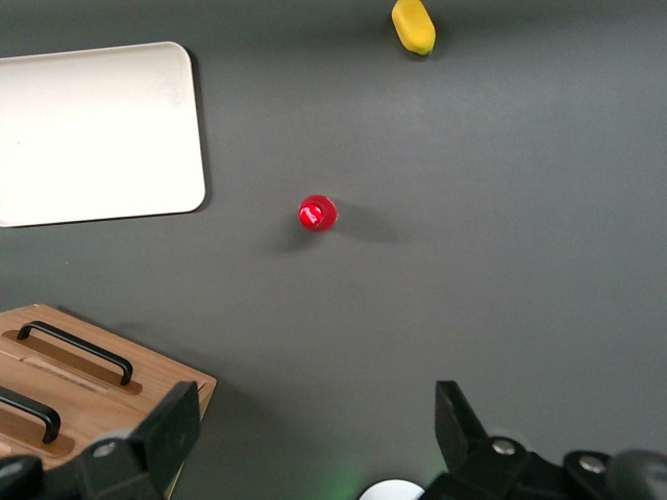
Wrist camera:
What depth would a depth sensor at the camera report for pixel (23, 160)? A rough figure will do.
About 0.66 metres.
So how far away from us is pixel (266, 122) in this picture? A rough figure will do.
That's 0.64 metres.
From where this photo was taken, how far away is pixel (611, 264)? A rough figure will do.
Somewhere near 0.65 metres.
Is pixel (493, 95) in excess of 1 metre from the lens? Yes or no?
No
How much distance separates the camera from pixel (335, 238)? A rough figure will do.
The camera is 0.66 metres from pixel (335, 238).
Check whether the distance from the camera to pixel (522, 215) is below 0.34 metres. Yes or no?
No
